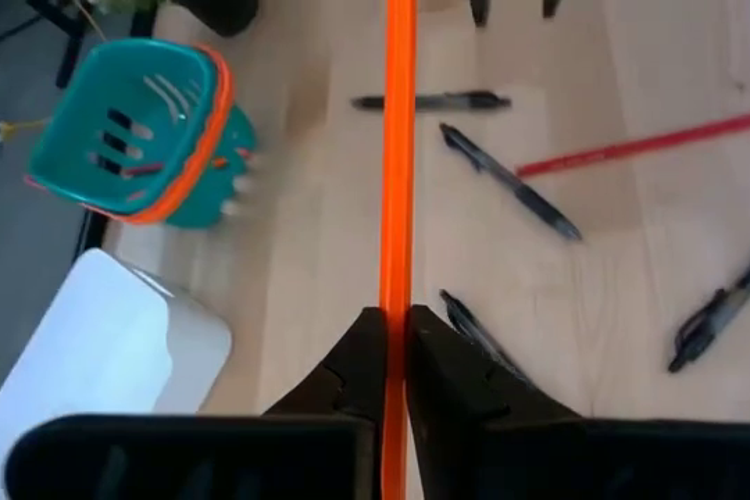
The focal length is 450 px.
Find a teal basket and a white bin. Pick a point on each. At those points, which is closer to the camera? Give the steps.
Teal basket: pixel (124, 131), depth ≈ 53.1 cm
White bin: pixel (124, 354), depth ≈ 44.2 cm
Compare the depths: 44.2 < 53.1
Closer to the camera: white bin
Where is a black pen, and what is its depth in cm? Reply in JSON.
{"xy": [457, 140], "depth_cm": 34.9}
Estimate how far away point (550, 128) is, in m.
0.32
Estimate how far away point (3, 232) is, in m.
2.45
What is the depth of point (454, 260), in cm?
32.4
